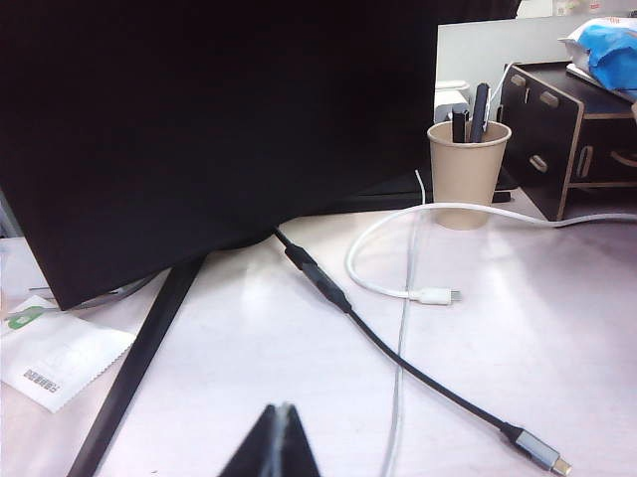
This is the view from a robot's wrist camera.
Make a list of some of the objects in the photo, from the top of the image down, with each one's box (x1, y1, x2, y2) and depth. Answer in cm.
black monitor: [0, 0, 437, 309], 30.3 cm
black drawer box: [500, 62, 637, 220], 40.7 cm
white power adapter: [434, 80, 470, 123], 57.2 cm
black pen: [470, 82, 490, 143], 43.3 cm
black pen: [452, 105, 468, 143], 43.9 cm
beige paper cup: [427, 121, 512, 230], 42.3 cm
white USB-C cable: [345, 203, 637, 305], 35.9 cm
black USB-C cable: [274, 229, 571, 476], 23.5 cm
white paper packet: [0, 296, 135, 412], 33.6 cm

